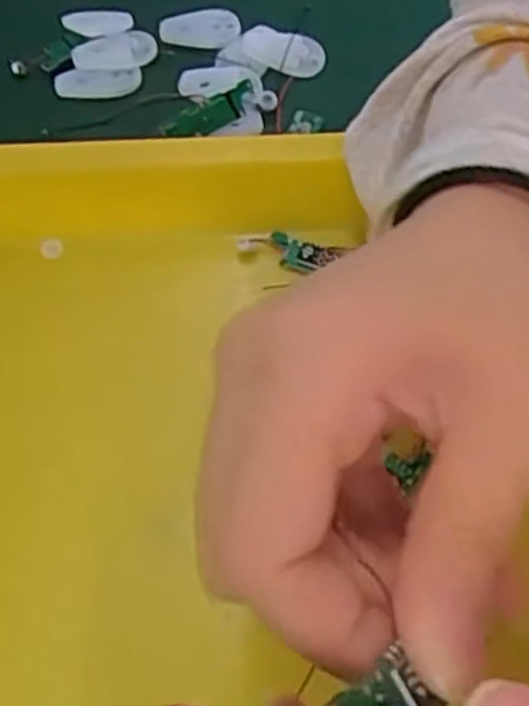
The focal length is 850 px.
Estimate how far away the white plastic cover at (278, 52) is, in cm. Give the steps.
Opposite edges: (240, 43), (325, 63)
Real size ≈ 3.9 cm
Apparent size = √((325 - 240)² + (63 - 43)²) = 87 px
Depth = focal length · real size / apparent size = 850 · 3.9 / 87 = 38.1 cm
